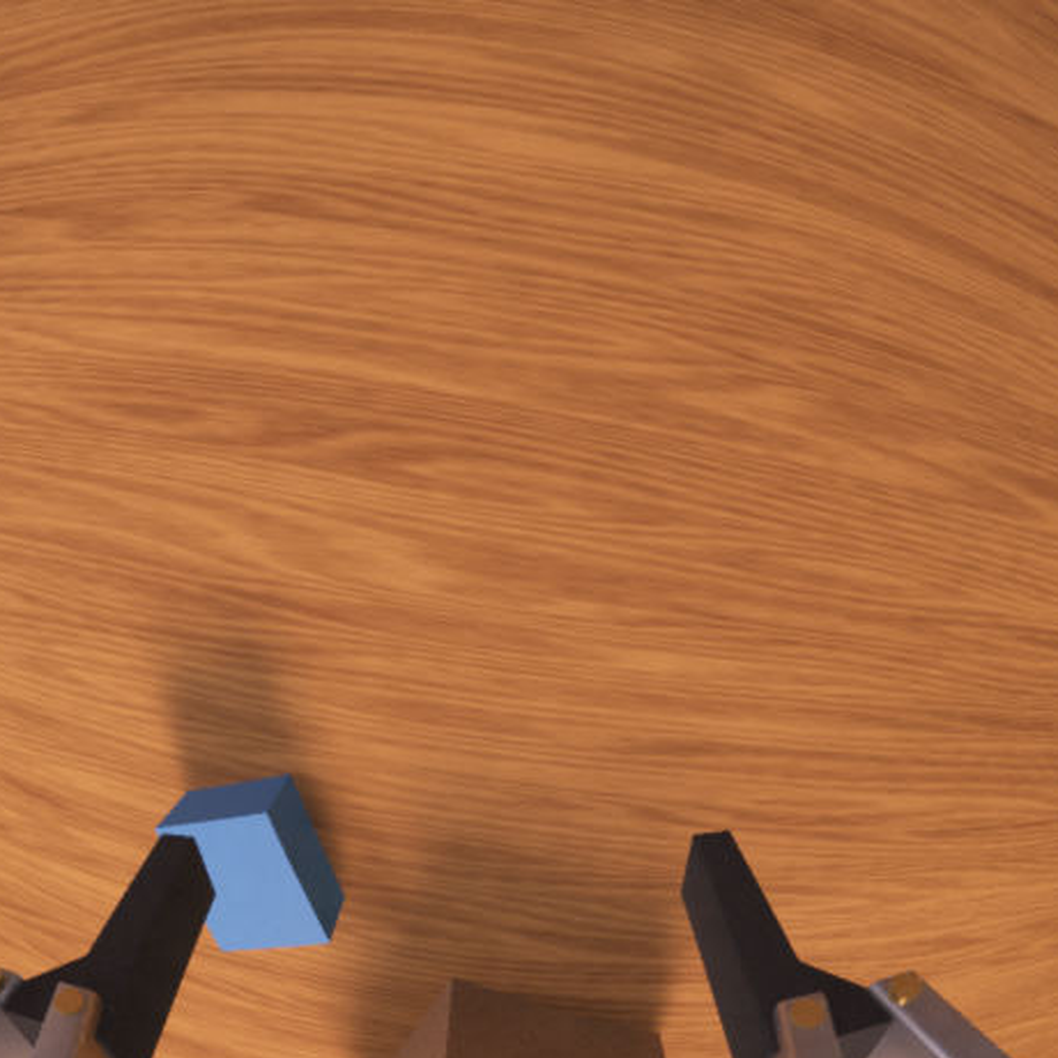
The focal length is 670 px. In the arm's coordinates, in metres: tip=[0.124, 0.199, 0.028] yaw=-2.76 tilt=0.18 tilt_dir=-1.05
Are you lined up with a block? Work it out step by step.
Block: at (261, 863)
Going straight down, the gripper lands at: (464, 705)
Error right in the picture ≈ -0.058 m
Error up in the picture ≈ -0.040 m
Picture right, in the arm's axes = (cos(yaw), sin(yaw)) = (cos(-2.76), sin(-2.76)) = (-0.928, -0.372)
Picture up, in the arm's axes = (-sin(yaw), cos(yaw)) = (0.372, -0.928)
Move = error right × picture right + error up × picture up = -0.058 × (-0.928, -0.372) + (-0.040) × (0.372, -0.928) = (0.039, 0.059) m
Goal = tip + move = (0.124, 0.199) + (0.039, 0.059) = (0.163, 0.258) m
Distance to move = √(0.039² + 0.059²) = 0.071 m
Lined up (within 0.02 m)? 0.071 ≥ 0.02, so no
